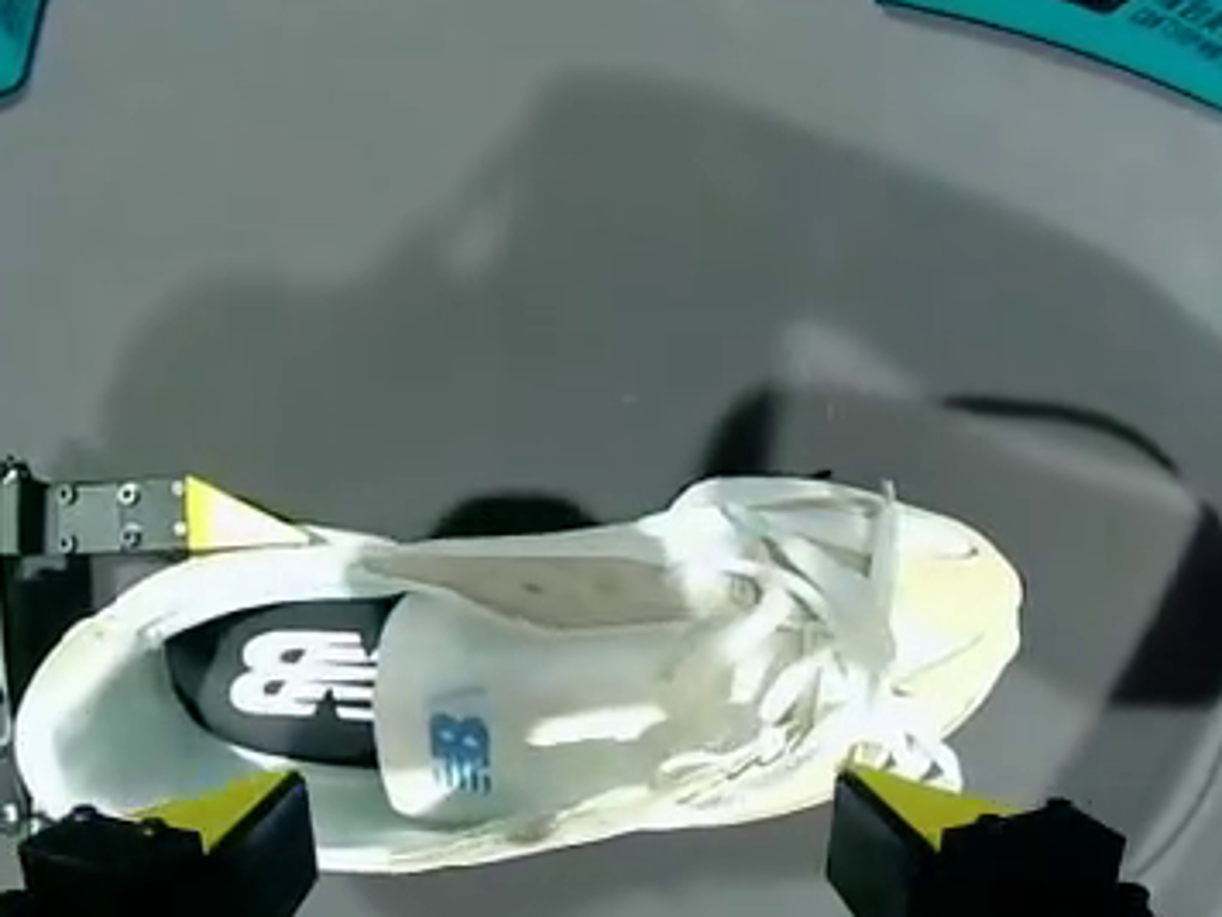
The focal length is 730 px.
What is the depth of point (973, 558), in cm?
20.0
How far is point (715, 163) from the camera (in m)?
0.249
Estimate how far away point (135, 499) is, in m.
0.179
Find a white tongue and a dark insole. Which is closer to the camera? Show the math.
White tongue: at (499, 716), depth: about 15.3 cm
Dark insole: at (276, 674), depth: about 19.0 cm
Compare the depths: 15.3 < 19.0
Closer to the camera: white tongue
